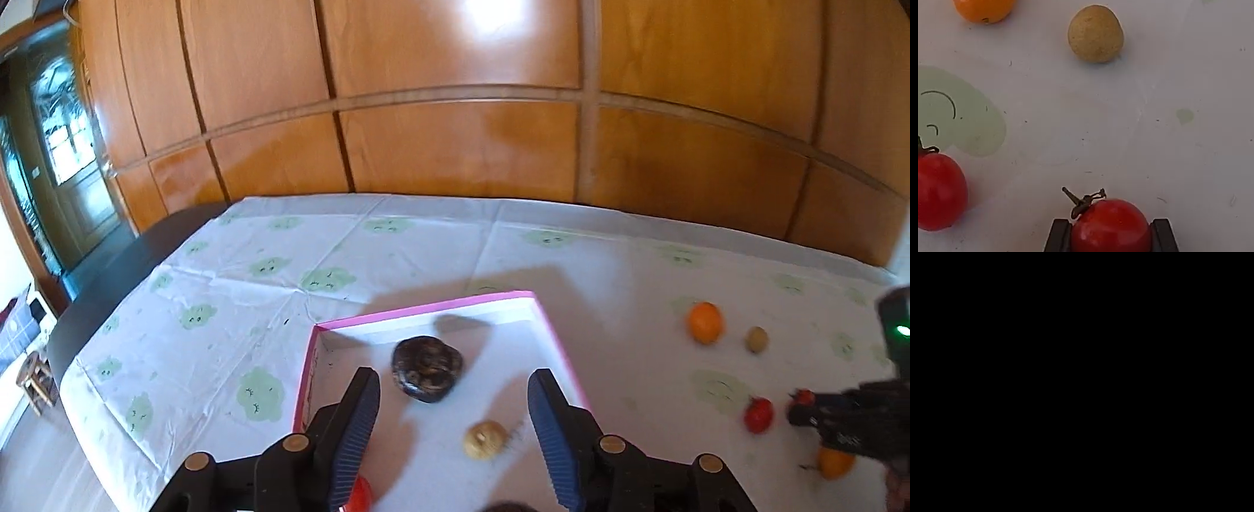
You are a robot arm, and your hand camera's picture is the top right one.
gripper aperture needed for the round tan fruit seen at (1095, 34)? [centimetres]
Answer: 2.4 cm.
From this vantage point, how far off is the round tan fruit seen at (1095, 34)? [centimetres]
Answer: 14.5 cm.
